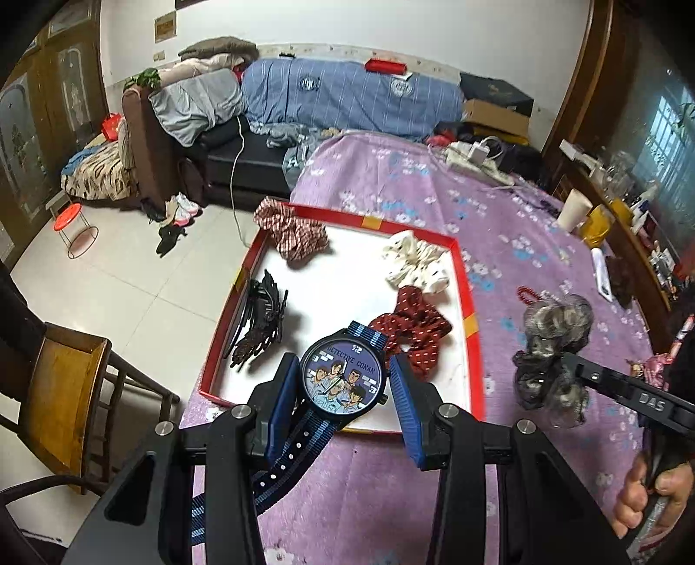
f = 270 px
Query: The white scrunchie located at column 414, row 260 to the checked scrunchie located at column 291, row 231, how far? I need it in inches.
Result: 5.9 in
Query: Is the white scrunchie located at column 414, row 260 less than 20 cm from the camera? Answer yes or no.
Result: no
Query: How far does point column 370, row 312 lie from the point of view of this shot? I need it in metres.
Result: 0.293 m
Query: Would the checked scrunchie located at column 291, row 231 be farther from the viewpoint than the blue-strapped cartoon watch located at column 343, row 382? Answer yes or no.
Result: yes
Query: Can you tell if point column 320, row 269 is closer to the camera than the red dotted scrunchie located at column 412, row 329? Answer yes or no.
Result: no
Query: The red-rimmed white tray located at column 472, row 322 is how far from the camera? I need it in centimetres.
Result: 27.9 cm
